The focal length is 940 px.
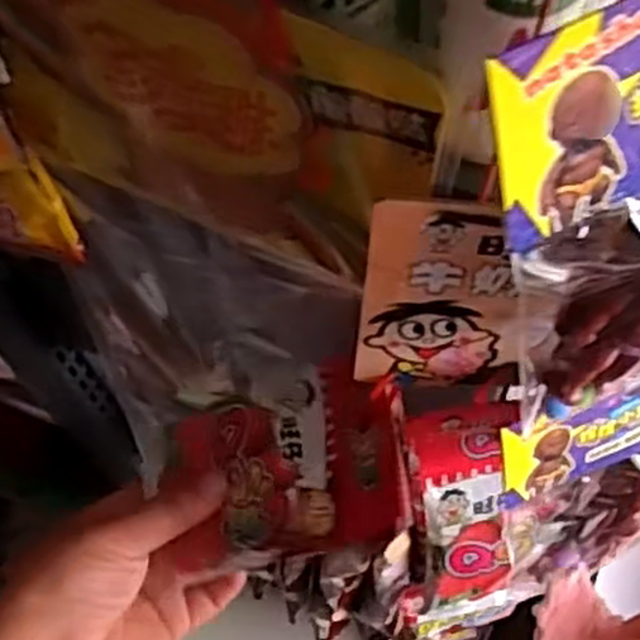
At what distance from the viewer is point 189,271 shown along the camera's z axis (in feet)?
1.600

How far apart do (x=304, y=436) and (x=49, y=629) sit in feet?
0.446

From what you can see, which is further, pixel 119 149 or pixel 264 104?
pixel 119 149

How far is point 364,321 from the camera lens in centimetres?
36.0

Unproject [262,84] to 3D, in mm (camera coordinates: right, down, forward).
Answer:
(-17, -74, 321)

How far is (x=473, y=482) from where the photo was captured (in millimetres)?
436

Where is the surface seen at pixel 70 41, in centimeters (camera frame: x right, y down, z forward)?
(-8.3, -9.3, 35.4)

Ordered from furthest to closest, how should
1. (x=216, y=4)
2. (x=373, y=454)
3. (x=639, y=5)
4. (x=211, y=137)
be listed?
1. (x=373, y=454)
2. (x=211, y=137)
3. (x=216, y=4)
4. (x=639, y=5)

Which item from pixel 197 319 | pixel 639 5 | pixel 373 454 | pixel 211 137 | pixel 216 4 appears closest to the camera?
pixel 639 5

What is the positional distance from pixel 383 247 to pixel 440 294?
34mm

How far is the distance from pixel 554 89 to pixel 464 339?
167 millimetres

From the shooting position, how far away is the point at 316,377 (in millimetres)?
446

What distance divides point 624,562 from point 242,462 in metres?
0.574

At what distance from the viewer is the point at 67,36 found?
350 mm

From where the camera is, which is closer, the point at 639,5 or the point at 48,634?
the point at 639,5

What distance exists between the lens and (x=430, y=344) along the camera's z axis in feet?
1.210

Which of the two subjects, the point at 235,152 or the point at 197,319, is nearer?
the point at 235,152

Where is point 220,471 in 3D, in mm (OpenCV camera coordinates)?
(-46, 72, 451)

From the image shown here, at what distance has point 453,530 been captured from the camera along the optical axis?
1.454 ft

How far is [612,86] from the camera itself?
8.62 inches

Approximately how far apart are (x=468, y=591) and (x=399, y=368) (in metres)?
0.158

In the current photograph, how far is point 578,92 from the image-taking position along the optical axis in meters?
0.218
